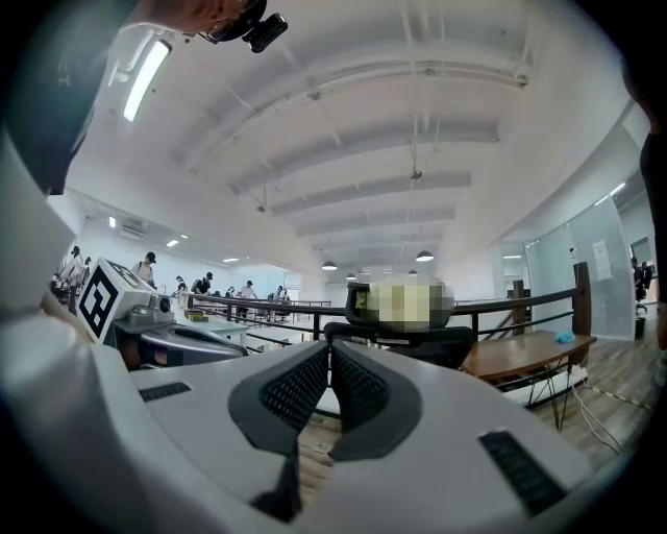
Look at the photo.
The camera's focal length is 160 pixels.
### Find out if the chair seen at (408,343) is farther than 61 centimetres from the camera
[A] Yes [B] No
B

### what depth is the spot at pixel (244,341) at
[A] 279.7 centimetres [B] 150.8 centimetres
B

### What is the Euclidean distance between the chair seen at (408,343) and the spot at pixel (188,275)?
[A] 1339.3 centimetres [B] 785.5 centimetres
B

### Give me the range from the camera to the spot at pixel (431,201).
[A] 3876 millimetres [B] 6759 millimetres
A

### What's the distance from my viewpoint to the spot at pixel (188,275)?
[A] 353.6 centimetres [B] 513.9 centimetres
B

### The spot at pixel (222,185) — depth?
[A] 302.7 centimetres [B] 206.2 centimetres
A

